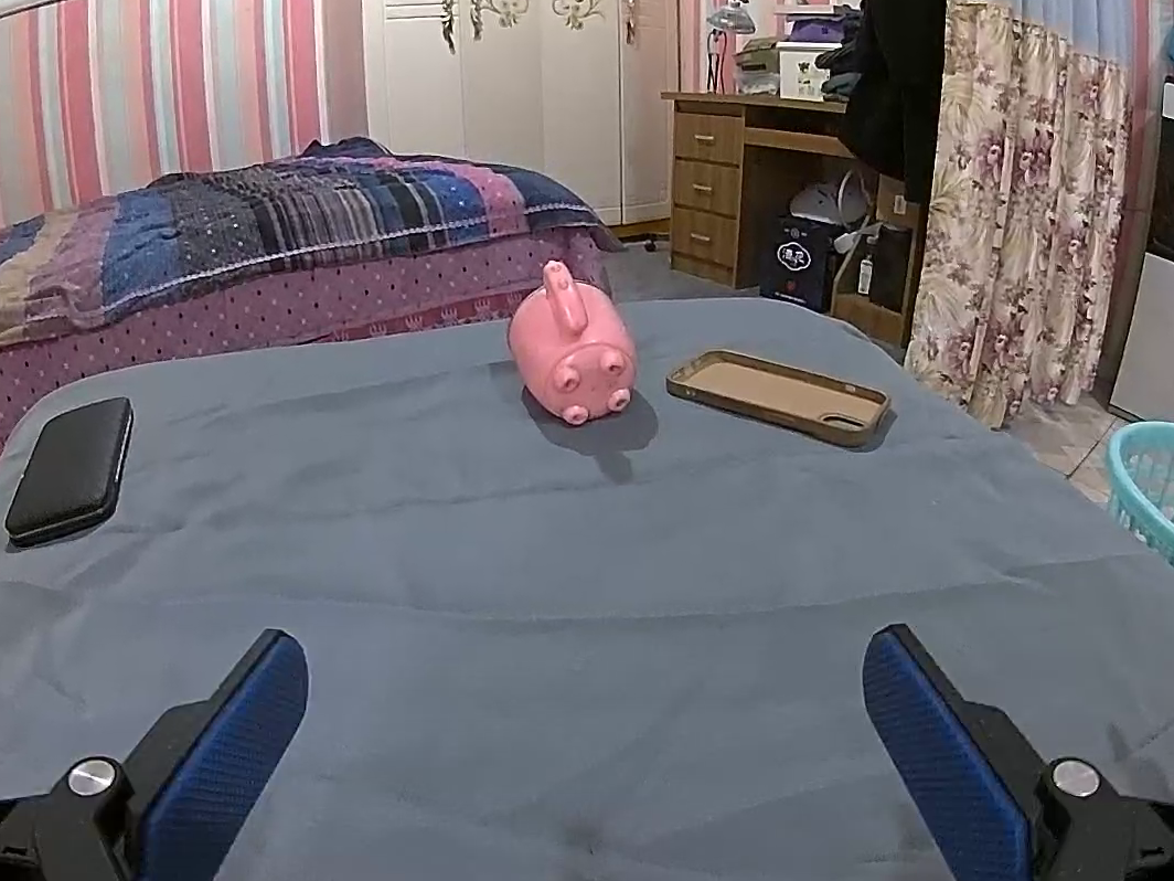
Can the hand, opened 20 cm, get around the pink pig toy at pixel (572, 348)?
Yes
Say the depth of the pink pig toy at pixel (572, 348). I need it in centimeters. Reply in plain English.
40.8 cm or so.
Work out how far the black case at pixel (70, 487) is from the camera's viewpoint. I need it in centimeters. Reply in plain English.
Roughly 33.8 cm from the viewpoint.
